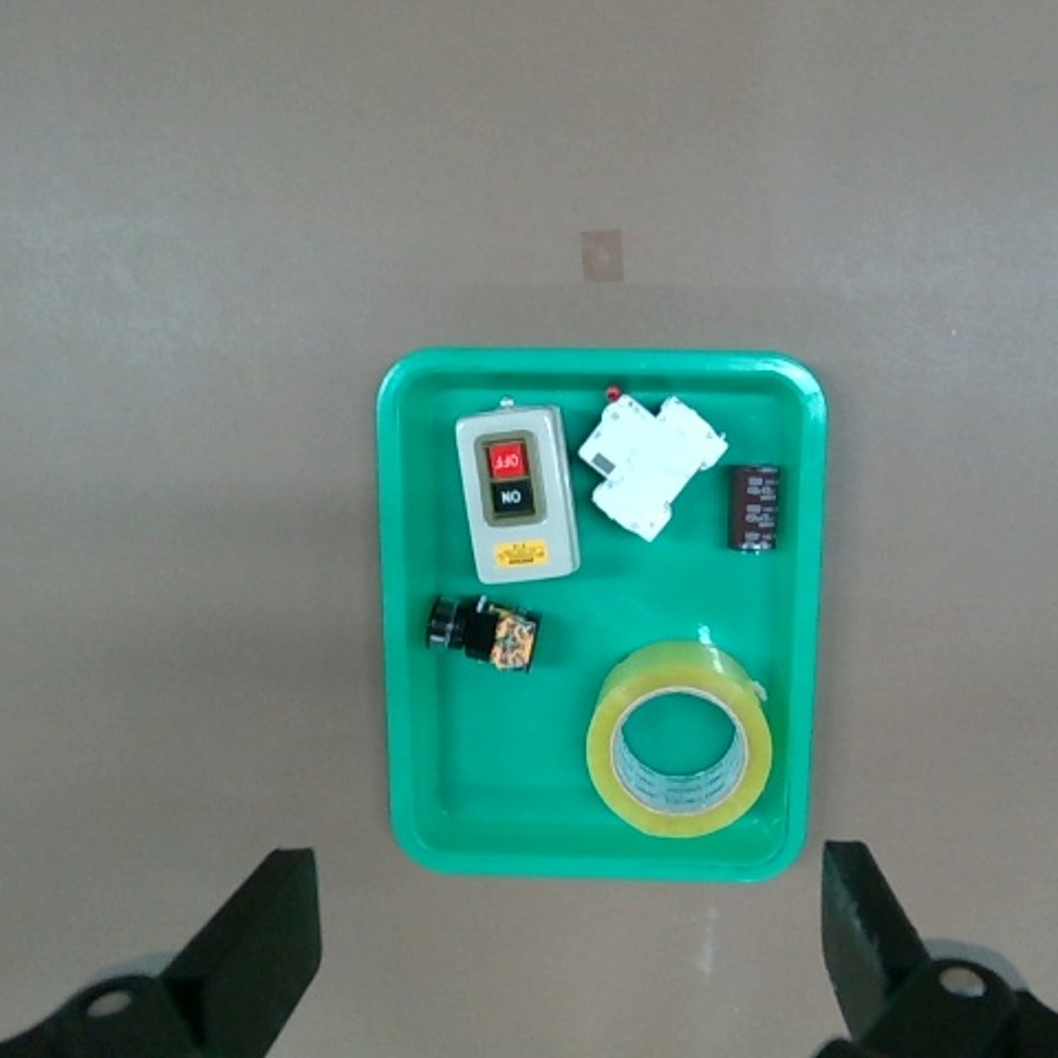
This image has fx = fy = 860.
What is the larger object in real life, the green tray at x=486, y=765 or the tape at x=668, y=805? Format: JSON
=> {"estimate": "green tray"}
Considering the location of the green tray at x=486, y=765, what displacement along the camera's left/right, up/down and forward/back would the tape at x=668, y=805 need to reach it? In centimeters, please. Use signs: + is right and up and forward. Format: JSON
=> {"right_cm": -12.0, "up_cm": 1.3, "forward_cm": 4.2}
